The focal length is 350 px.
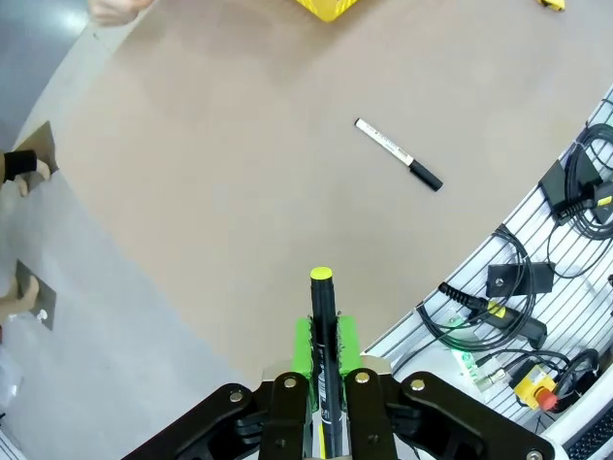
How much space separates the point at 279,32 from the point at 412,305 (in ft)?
1.371

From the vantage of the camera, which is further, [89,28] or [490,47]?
[89,28]

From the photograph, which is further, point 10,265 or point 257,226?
point 10,265

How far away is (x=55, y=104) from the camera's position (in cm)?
143.8

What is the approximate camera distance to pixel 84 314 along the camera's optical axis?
1566 mm

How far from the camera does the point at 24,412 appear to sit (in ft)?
6.043

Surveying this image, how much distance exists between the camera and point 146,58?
1.479 feet

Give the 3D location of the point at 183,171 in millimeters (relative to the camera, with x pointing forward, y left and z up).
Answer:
(471, 173, 83)

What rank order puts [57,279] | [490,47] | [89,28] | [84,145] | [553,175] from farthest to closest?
[57,279] → [89,28] → [553,175] → [84,145] → [490,47]

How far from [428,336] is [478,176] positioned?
1.062 feet

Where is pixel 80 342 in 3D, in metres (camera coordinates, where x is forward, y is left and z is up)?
(1.602, 1.253, -0.621)

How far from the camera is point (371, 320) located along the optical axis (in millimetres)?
477

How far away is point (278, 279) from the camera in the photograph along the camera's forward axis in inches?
18.95

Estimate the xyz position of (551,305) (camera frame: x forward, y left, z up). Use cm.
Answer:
(58.2, -49.9, -15.2)

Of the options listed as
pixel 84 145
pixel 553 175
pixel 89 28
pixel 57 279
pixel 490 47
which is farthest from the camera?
pixel 57 279

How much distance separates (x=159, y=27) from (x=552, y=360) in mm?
962

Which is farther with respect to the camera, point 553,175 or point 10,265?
point 10,265

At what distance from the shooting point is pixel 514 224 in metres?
0.570

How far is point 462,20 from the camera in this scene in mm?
394

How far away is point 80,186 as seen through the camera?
49.7 cm

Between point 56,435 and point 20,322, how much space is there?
0.961 m

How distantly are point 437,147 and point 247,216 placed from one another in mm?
270

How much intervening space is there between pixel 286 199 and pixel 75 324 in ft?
5.799
